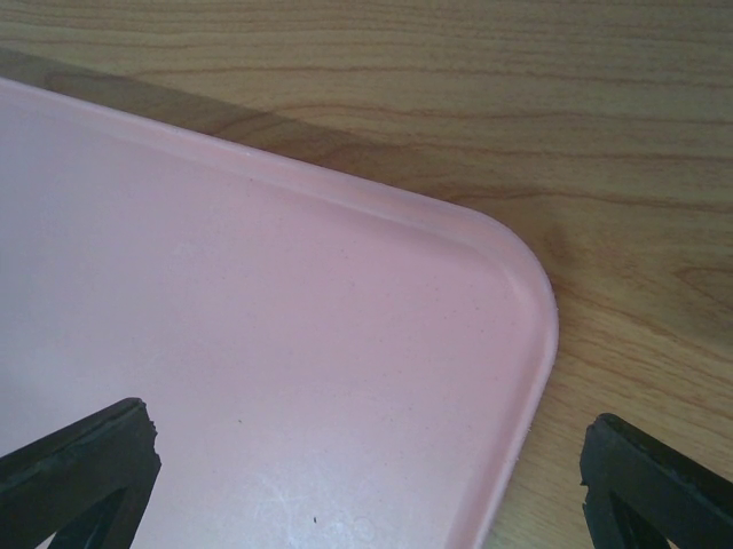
- What's the approach distance from the fingertips to the pink tray near [286, 343]?
a: 132 mm
b: 29 mm
c: 61 mm
- c: 61 mm
- The pink tray near [286, 343] sideways from the fingers: how far?
a: right by 31 mm
b: left by 31 mm
- b: left by 31 mm
